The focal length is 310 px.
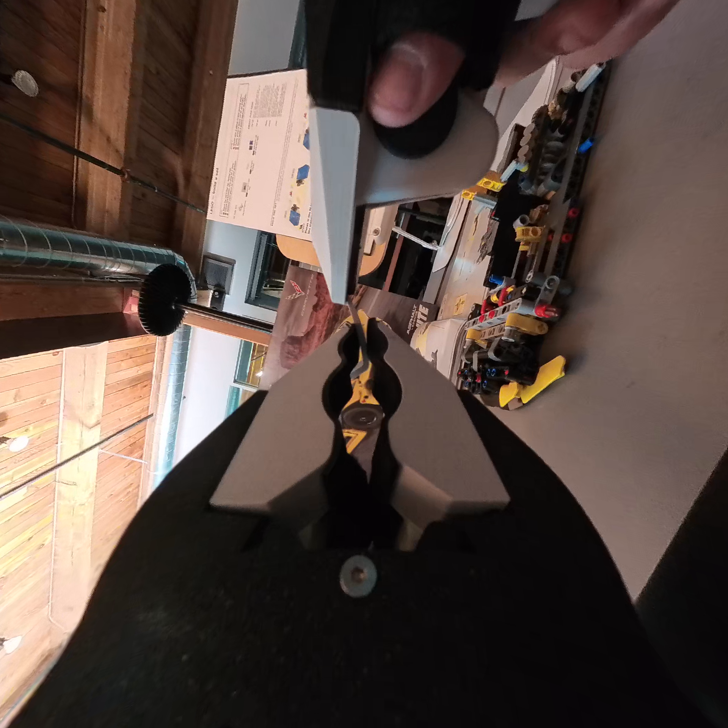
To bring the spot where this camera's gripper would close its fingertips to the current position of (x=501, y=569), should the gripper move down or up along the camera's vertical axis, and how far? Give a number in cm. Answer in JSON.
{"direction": "down", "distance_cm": 4.9}

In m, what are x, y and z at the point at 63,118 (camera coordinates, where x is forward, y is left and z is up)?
(2.332, 2.297, 1.872)

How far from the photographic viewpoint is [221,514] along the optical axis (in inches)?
2.47

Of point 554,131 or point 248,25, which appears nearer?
point 554,131

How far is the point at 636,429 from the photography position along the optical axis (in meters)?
0.115

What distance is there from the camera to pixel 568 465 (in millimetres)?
143

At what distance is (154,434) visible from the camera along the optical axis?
3.454 metres

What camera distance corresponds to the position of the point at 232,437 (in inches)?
3.13

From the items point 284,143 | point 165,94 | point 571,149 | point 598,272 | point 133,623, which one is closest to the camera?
point 133,623

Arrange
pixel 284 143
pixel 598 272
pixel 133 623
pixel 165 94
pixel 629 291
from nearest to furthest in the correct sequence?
pixel 133 623
pixel 629 291
pixel 598 272
pixel 284 143
pixel 165 94

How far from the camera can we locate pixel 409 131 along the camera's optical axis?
93 millimetres

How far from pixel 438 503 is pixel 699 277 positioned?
0.126 meters

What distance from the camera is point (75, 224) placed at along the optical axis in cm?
262.1

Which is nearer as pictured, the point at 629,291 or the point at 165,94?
the point at 629,291

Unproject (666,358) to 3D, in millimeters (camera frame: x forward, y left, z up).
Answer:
(111, -110, 2)

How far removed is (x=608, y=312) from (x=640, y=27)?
0.322 feet

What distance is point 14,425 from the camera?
2.602 m

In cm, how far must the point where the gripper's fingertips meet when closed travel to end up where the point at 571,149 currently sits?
19.1

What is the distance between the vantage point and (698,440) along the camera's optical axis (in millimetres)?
94

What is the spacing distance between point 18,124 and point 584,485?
116.56 inches

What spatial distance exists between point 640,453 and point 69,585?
541.1 centimetres

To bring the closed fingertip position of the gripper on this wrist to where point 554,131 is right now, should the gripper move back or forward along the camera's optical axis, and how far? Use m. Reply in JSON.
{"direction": "forward", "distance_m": 0.065}

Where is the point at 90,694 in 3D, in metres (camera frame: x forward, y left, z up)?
(0.039, 0.035, -0.042)

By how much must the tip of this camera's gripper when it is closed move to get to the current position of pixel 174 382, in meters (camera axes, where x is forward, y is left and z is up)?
(3.187, 2.067, -0.216)

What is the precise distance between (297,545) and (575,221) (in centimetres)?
22.5

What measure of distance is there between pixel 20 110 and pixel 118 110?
59.3 centimetres

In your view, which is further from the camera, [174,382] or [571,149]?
[174,382]
